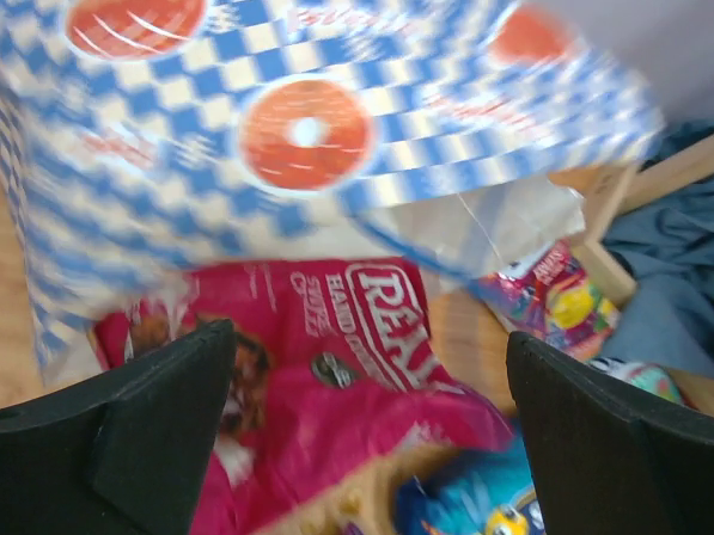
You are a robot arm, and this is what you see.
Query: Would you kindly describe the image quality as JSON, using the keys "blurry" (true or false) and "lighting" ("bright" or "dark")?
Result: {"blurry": true, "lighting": "bright"}
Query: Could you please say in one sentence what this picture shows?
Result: Two dark gripper fingers reach towards a blue-and-white checked package with orange-red circles and a deep pink packet, with other colourful packets and some bluish-grey fabric nearby.
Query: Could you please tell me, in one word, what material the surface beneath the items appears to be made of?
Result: Wood
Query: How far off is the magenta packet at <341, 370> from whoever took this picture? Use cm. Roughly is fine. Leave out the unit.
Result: 26
